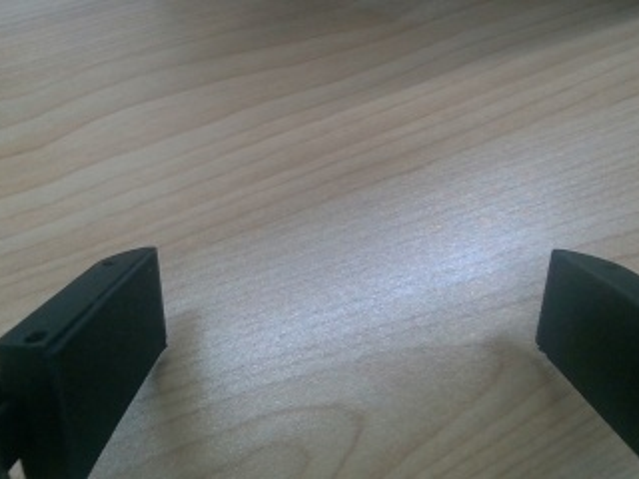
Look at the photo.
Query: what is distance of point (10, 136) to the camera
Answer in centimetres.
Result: 17.5
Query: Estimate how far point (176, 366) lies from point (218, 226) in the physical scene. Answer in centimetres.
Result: 5.0
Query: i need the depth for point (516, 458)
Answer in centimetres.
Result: 11.9
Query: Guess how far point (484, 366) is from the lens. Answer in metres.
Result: 0.130
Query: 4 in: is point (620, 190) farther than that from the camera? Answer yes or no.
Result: Yes
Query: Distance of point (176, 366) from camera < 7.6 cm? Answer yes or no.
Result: No
